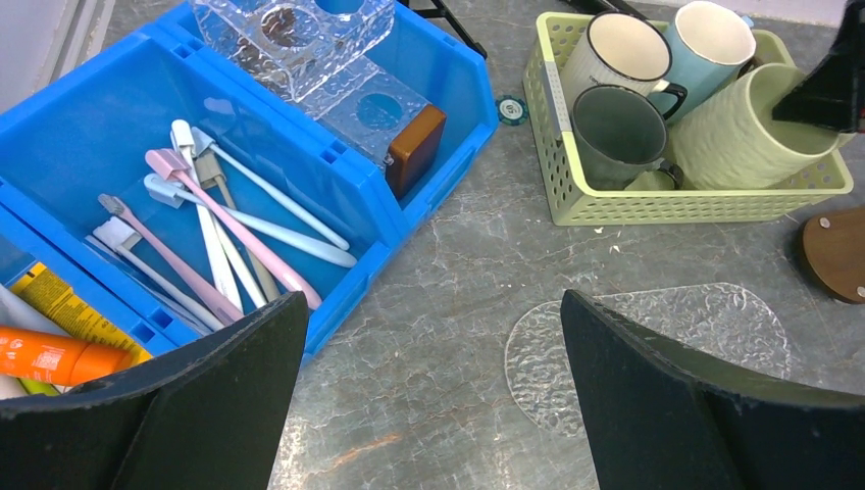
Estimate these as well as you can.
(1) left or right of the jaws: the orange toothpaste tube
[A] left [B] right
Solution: A
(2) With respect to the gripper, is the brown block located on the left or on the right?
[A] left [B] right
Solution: A
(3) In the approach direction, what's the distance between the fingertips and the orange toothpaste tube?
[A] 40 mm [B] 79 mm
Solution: A
